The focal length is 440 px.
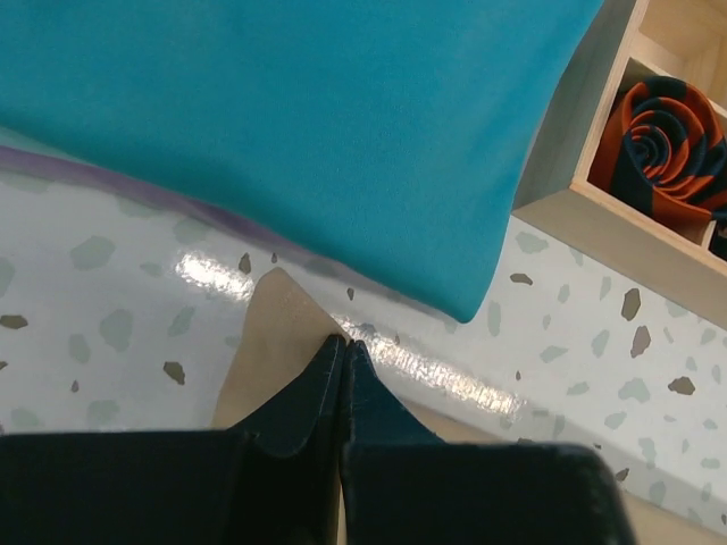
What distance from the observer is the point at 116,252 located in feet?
0.67

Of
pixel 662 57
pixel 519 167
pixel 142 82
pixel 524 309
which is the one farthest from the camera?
pixel 662 57

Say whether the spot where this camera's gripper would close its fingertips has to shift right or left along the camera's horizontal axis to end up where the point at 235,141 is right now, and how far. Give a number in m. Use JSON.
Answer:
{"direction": "left", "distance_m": 0.039}

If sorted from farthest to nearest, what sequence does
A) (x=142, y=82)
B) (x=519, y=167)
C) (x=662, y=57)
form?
(x=662, y=57) → (x=519, y=167) → (x=142, y=82)

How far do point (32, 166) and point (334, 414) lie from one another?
200 millimetres

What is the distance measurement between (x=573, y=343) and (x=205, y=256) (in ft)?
0.68

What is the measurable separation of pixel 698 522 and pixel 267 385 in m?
0.27

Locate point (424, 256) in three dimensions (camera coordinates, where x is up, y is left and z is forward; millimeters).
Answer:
(8, -22, 185)

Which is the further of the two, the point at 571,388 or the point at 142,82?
the point at 571,388

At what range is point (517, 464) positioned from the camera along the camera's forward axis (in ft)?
0.11

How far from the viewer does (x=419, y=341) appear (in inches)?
9.20

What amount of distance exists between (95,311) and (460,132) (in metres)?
0.18

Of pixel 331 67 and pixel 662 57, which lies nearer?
pixel 331 67

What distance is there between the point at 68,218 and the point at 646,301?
317 mm

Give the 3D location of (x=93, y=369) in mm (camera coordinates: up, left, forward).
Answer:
(-42, 126, 199)

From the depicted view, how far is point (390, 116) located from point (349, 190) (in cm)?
3.3

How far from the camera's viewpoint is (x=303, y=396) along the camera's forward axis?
0.09m

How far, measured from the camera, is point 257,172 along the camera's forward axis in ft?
0.51

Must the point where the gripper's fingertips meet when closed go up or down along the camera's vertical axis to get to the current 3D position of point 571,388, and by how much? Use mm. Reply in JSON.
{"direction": "down", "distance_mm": 40}

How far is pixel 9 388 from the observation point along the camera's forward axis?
0.19 m

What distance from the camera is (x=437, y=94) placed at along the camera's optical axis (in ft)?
0.58

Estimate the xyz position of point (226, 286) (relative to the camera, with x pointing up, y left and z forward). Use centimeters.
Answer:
(-0.5, 7.0, 21.5)

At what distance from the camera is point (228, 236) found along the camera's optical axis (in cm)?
21.7

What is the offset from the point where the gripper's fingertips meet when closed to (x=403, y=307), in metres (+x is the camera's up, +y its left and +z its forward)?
(0.008, -0.025, 0.085)

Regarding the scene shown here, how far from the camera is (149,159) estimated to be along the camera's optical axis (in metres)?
0.15

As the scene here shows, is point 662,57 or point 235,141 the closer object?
point 235,141

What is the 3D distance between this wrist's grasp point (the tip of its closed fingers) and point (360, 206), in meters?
0.06
